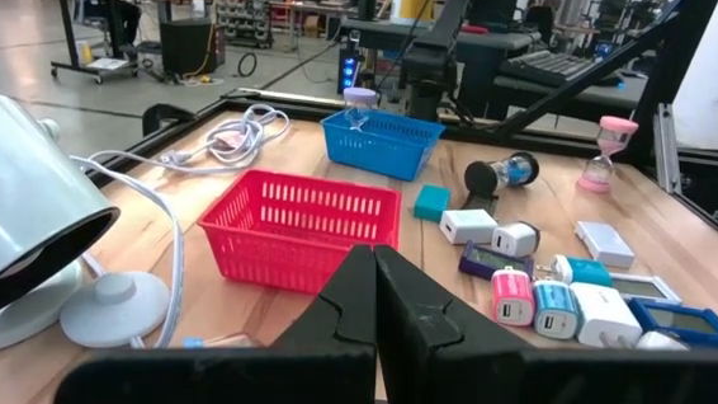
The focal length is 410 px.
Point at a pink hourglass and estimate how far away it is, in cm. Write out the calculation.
Location: (618, 128)
Opposite edges: (593, 191), (620, 118)
Span in the image = sqrt((620 - 593)^2 + (191 - 118)^2) = 78 px
True span ≈ 10.4 cm
Distance = focal length * true span / span in the image = 410 * 10.4 / 78 = 54.7 cm
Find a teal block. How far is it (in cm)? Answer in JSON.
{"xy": [434, 196], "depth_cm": 48.1}
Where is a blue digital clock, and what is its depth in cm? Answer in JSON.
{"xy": [694, 325], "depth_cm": 31.9}
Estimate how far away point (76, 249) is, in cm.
28.8
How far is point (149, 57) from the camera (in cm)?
413.2
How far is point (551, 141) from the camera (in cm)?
71.2
